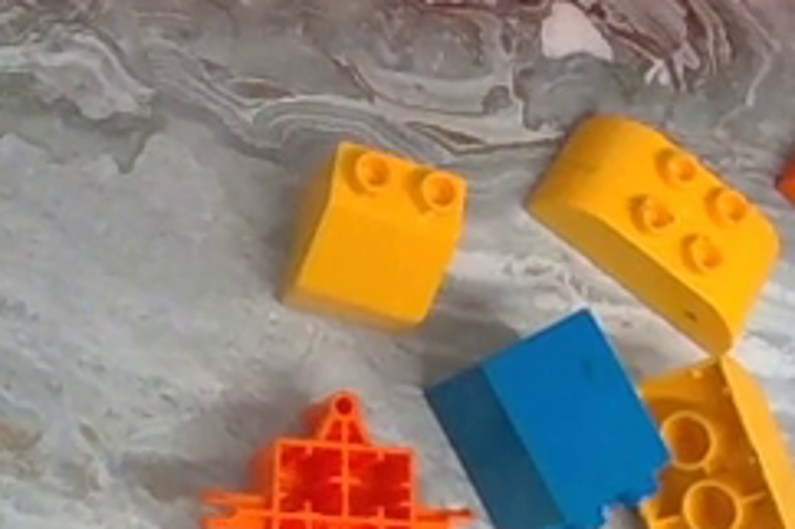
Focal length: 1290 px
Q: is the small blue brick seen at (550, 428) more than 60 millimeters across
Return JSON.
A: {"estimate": false}
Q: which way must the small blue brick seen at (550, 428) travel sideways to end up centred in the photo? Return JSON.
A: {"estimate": "left"}
